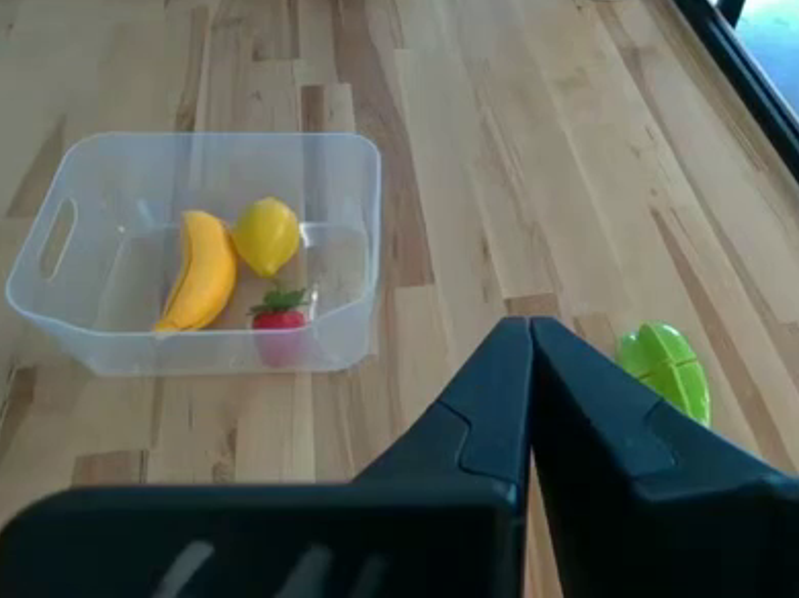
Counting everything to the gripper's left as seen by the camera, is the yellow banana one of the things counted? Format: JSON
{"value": "yes"}
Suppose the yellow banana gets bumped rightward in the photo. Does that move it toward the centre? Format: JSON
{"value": "yes"}
